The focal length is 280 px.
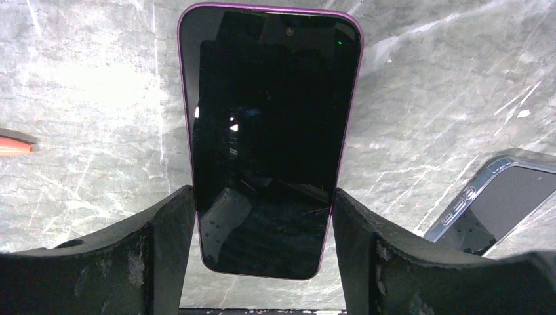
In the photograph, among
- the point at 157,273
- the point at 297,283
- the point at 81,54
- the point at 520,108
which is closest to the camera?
the point at 157,273

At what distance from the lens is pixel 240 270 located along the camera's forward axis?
6.53 inches

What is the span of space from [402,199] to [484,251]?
12.6cm

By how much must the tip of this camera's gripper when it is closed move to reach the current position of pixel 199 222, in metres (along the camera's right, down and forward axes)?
(-0.036, 0.017, 0.003)

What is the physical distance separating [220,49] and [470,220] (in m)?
0.24

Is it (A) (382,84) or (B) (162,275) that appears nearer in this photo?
(B) (162,275)

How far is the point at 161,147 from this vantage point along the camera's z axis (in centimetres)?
16.1

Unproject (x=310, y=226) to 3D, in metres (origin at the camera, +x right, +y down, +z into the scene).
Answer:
(0.018, 0.036, 0.150)

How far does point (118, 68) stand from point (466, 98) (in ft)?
0.65

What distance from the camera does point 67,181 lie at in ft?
0.54

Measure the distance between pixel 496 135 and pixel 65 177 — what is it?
0.28 metres

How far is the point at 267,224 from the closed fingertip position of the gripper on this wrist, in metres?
0.02

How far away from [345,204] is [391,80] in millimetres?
82

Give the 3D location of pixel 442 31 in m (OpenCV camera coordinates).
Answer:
(0.086, -0.067, 0.147)

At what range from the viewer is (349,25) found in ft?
0.34

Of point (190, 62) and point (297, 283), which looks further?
point (297, 283)

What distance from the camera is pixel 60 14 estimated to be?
11.7 centimetres

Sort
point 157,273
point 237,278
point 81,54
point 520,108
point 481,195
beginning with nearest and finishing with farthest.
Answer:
point 157,273
point 81,54
point 520,108
point 481,195
point 237,278

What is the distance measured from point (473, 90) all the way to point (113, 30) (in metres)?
0.20

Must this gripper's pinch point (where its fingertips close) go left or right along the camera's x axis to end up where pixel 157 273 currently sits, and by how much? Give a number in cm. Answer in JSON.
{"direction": "left", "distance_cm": 3.5}

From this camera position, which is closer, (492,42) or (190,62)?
(190,62)

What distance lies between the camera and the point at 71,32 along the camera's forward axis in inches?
4.77

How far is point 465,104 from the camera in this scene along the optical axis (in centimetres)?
17.7

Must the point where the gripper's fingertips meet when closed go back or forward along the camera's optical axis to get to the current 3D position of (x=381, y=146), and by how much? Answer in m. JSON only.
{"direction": "forward", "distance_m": 0.036}

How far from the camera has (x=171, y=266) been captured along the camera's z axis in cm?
10.9

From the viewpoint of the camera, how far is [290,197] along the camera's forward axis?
0.14 metres

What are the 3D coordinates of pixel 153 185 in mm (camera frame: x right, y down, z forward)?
(-77, 16, 176)
